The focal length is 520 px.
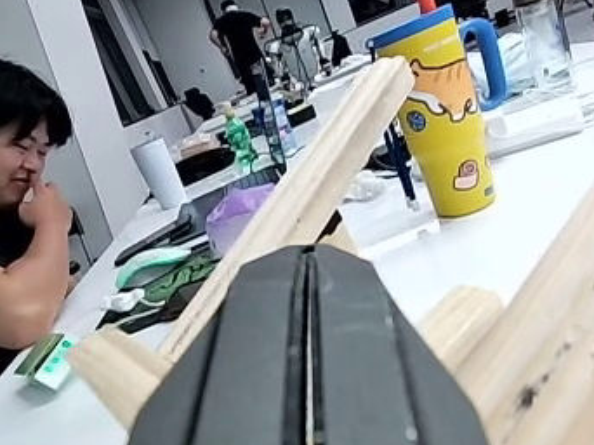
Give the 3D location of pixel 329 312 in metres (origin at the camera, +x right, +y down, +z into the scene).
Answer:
(0.004, 0.012, 0.072)

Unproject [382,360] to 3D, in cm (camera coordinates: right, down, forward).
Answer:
(1.1, 1.7, 6.4)

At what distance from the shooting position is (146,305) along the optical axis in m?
0.697

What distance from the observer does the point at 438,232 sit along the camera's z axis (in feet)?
1.819

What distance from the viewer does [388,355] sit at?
6.5 cm

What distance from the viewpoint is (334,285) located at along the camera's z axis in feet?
0.254

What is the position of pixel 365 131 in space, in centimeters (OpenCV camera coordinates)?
(2.7, -3.5, 20.3)

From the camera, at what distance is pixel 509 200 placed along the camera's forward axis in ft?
1.815

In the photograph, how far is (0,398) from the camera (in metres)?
0.623

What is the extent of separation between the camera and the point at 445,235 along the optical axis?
539 millimetres

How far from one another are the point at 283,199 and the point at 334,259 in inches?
3.93

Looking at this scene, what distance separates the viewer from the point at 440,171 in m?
0.557

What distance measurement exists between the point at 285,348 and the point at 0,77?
0.933 metres

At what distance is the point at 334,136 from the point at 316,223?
41mm

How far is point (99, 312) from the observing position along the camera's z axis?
30.12 inches
